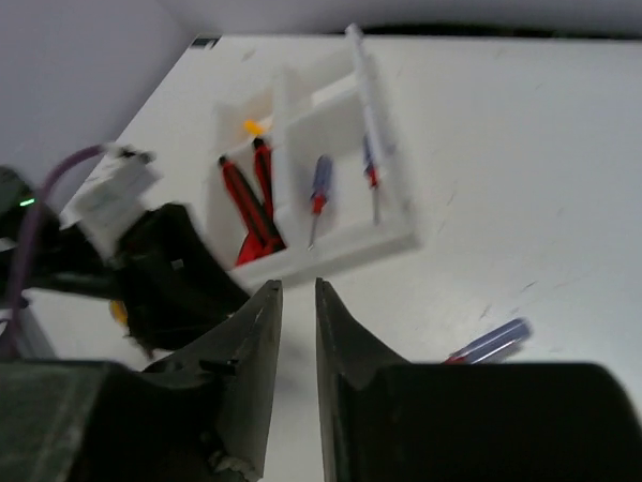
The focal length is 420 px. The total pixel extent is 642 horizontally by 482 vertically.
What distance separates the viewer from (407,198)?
0.485 metres

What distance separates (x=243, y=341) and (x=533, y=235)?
0.375 m

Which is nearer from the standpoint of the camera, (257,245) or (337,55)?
(257,245)

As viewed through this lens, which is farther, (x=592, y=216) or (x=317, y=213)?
(x=317, y=213)

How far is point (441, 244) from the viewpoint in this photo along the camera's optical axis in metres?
0.437

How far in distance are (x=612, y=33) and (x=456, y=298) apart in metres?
0.350

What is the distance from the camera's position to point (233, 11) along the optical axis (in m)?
0.858

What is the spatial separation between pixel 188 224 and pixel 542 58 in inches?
17.29

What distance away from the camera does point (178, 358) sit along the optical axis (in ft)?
0.262

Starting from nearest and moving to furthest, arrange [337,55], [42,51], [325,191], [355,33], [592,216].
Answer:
[592,216] < [325,191] < [355,33] < [337,55] < [42,51]

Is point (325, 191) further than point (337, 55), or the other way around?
point (337, 55)

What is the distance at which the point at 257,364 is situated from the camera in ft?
0.278

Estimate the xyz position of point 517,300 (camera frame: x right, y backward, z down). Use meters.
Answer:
(0.175, -0.374, 0.053)

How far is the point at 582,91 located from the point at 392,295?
0.293 m

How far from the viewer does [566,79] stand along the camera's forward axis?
0.456 metres

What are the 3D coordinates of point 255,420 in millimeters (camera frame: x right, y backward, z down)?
(-13, -83, 36)

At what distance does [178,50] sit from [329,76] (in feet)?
1.900

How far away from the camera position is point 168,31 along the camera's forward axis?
1008 millimetres

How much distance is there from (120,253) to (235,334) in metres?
0.248

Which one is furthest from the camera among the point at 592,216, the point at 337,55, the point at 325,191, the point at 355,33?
the point at 337,55

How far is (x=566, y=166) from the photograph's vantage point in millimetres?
411

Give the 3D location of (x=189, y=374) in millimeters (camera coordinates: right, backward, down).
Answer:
(-22, -69, 22)

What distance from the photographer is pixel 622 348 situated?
0.320 m
